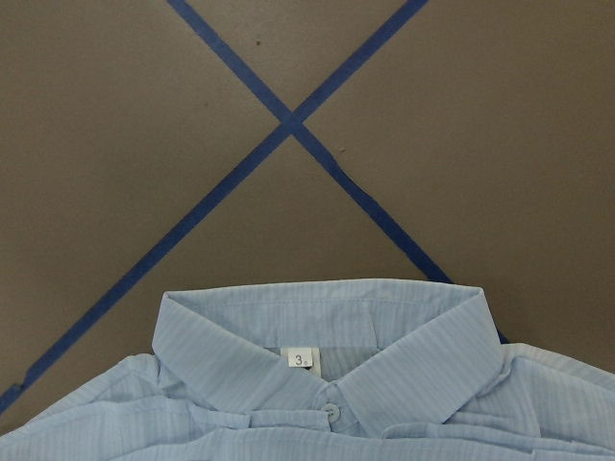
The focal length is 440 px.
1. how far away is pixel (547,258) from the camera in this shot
26.8 cm
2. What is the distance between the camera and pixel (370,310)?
27.7 cm
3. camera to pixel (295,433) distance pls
27.7 cm
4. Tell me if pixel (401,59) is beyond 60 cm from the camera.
no
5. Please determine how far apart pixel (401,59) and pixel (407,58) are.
0.4 cm
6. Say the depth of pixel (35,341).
30.7 cm
